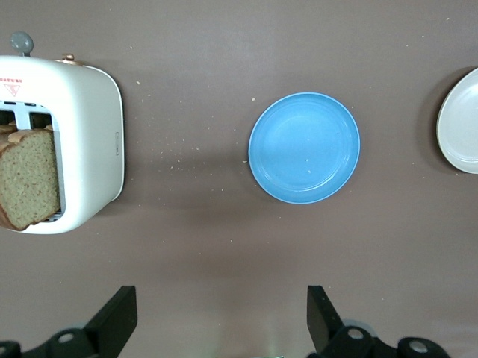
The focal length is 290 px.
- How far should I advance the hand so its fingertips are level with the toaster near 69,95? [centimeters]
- around 18.8 centimeters
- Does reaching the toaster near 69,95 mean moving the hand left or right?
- left
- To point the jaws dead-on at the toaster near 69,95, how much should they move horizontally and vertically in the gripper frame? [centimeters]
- 19.3 centimeters to the left and 14.9 centimeters up
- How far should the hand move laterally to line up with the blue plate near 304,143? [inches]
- 4.8 inches to the right
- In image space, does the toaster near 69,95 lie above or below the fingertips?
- above
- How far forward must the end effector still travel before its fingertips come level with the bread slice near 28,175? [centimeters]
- around 16.8 centimeters
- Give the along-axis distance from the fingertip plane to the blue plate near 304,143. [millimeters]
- around 368 millimeters
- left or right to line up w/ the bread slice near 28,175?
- left
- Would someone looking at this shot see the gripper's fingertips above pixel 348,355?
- yes
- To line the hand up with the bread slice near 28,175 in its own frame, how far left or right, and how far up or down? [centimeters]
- 23.3 centimeters to the left and 5.5 centimeters up
